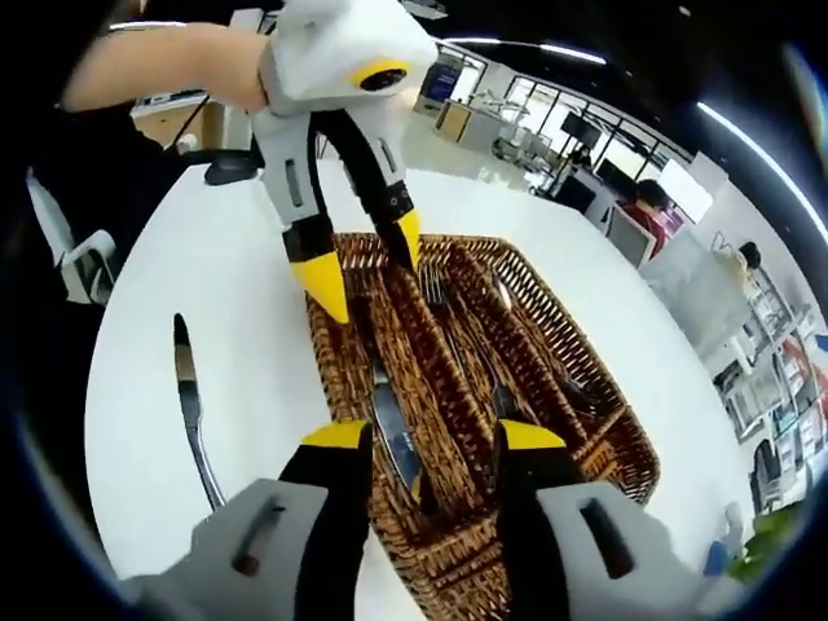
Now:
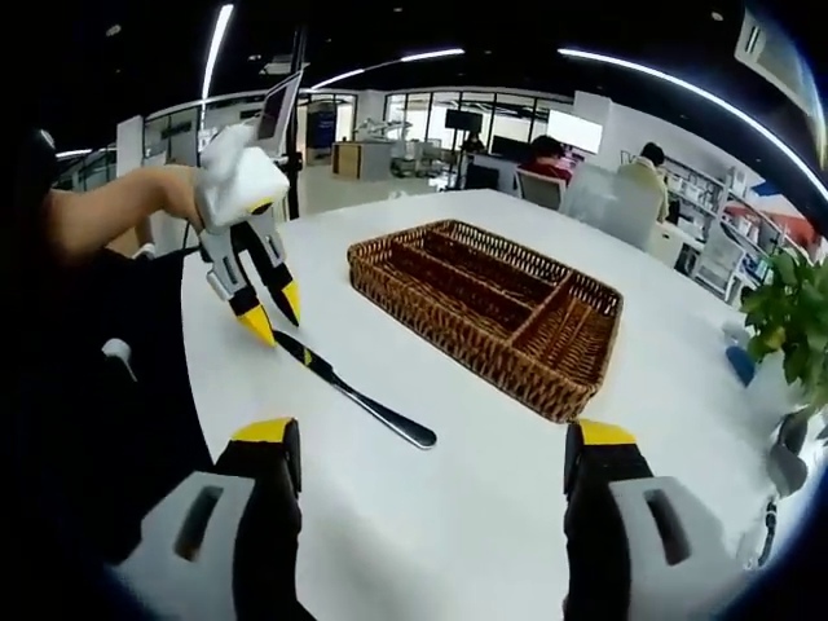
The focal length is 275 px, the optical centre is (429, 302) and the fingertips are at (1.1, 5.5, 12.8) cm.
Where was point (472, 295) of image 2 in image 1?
[450, 403]
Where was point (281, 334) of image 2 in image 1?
[178, 316]
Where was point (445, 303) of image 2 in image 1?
[408, 387]
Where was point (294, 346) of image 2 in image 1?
[180, 340]
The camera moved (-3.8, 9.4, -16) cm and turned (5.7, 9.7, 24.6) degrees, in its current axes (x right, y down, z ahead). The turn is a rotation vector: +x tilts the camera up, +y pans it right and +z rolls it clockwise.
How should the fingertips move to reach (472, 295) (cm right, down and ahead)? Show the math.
Same point in image 1: (450, 403)
Lens distortion: small
Without the rotation = (450, 403) rotated by (-5.7, -9.7, -24.6) degrees = (452, 424)
Parallax in y = 424 − 295 = 129 px
Pixels from centre = 424 − 302 = 122 px
Depth = (focal length × move down − pixels from centre × move ahead) / parallax = (275 × 9.4 − 122 × (-16)) / 129 = (2585 − (-1952)) / 129 = 4537 / 129 = 35.2 cm
Right of the camera = (x − centre x) × depth / focal length = (472 − 429) × 35.2 / 275 = 5.5 cm
Down from the camera = (y − centre y) × depth / focal length = (295 − 302) × 35.2 / 275 = -0.9 cm
Offset = (right, down, depth) − fingertips = (5.5, -0.9, 35.2) − (1.1, 5.5, 12.8) = (4.4, -6.4, 22.4) cm
If I closed now, would that point be between the fingertips? no
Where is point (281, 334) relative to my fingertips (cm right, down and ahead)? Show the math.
Same point in image 1: (178, 316)
Lens distortion: too large to triangulate
Estimated depth ≈ 28.7 cm
Right of the camera ≈ -17.3 cm
Down from the camera ≈ 3.8 cm
Offset = (right, down, depth) − fingertips = (-17.3, 3.8, 28.7) − (1.1, 5.5, 12.8) = (-18.4, -1.7, 15.9) cm
If I closed now, would that point be between the fingertips? no
